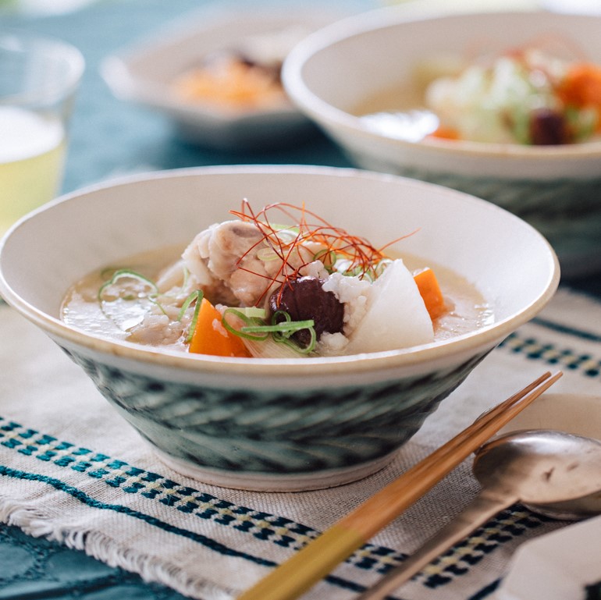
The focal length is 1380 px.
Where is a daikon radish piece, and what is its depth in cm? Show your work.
Pixel: (392, 314)
Endpoints: (375, 351), (411, 274)
Size in pixels = sqrt((411 - 375)^2 + (351 - 274)^2) = 85 px
Actual size: about 2.7 cm
Depth = focal length * actual size / size in pixels = 1380 * 2.7 / 85 = 43.8 cm
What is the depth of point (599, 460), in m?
0.418
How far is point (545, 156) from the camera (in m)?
0.561
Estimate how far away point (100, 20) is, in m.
1.002
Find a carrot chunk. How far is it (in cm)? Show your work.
Pixel: (215, 335)
Endpoints: (198, 311), (241, 356)
Size in pixels = sqrt((241 - 198)^2 + (356 - 311)^2) = 62 px
Actual size: about 1.9 cm
Depth = focal length * actual size / size in pixels = 1380 * 1.9 / 62 = 42.3 cm
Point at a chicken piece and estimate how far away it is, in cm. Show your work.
Pixel: (240, 263)
Endpoints: (182, 255), (311, 260)
Size in pixels = sqrt((311 - 182)^2 + (260 - 255)^2) = 129 px
Actual size: about 4.2 cm
Depth = focal length * actual size / size in pixels = 1380 * 4.2 / 129 = 44.9 cm
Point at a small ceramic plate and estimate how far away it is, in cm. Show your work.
Pixel: (190, 50)
Endpoints: (105, 80), (339, 15)
Size in pixels = sqrt((339 - 105)^2 + (80 - 15)^2) = 243 px
Actual size: about 14.6 cm
Depth = focal length * actual size / size in pixels = 1380 * 14.6 / 243 = 82.9 cm
